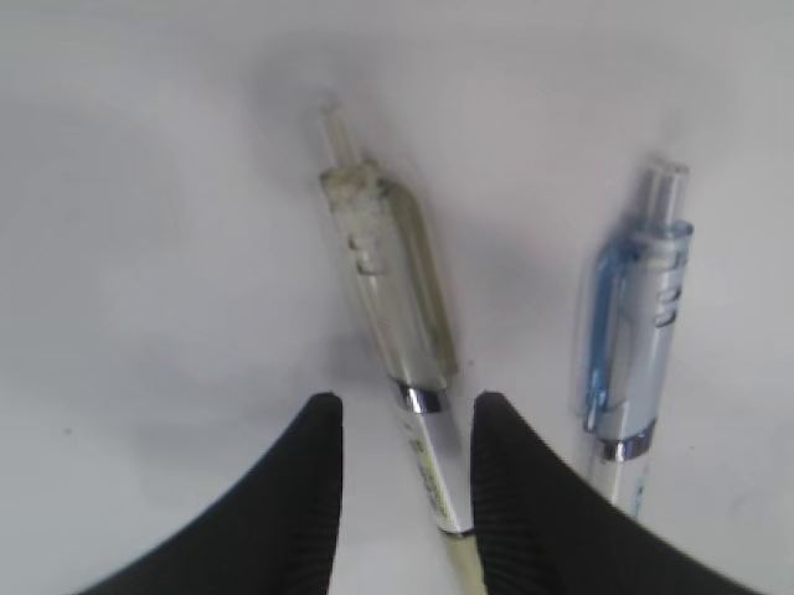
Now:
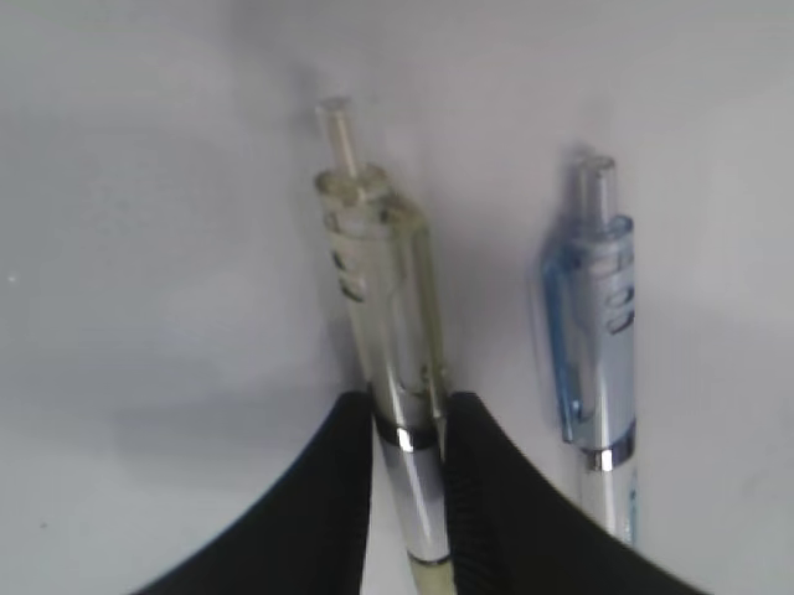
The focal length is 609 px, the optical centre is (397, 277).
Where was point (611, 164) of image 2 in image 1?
[684, 170]
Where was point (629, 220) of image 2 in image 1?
[690, 225]
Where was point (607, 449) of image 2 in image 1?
[625, 441]
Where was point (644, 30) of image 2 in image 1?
[734, 56]
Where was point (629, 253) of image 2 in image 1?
[685, 255]
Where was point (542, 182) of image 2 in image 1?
[619, 177]
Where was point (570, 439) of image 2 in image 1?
[590, 428]
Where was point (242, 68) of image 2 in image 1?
[381, 16]
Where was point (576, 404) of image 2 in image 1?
[603, 395]
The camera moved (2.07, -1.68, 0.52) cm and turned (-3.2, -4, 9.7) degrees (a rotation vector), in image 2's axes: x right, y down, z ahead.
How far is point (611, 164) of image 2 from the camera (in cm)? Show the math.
Match in image 1: (684, 170)
Lens distortion: small
With the camera's turn undone = (684, 170) rotated by (3.2, 4, -9.7) degrees = (716, 77)
Disparity in x = 716 - 611 = 105 px
Pixels from centre = 716 - 397 = 319 px
Depth = (focal length * move right - pixels from centre * move ahead) / disparity = (609 * 2.07 - 319 * 0.52) / 105 = (1260.63 - 165.88) / 105 = 1094.75 / 105 = 10.4 cm
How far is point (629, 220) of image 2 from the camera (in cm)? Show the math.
Match in image 1: (690, 225)
Lens distortion: small
With the camera's turn undone = (690, 225) rotated by (3.2, 4, -9.7) degrees = (730, 133)
Disparity in x = 730 - 629 = 101 px
Pixels from centre = 730 - 397 = 333 px
Depth = (focal length * move right - pixels from centre * move ahead) / disparity = (609 * 2.07 - 333 * 0.52) / 101 = (1260.63 - 173.16) / 101 = 1087.47 / 101 = 10.8 cm
